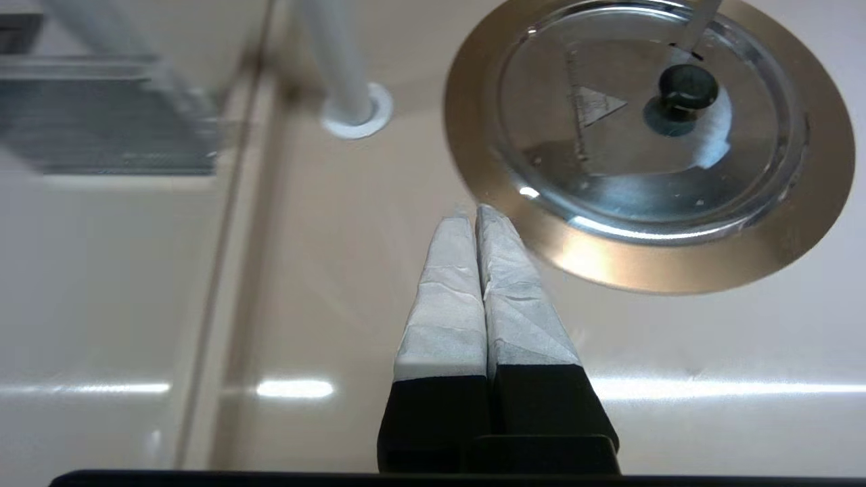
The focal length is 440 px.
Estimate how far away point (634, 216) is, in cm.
31.0
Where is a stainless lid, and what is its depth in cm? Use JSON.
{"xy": [626, 181], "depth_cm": 32.2}
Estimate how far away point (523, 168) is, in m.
0.333
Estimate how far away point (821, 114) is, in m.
0.338
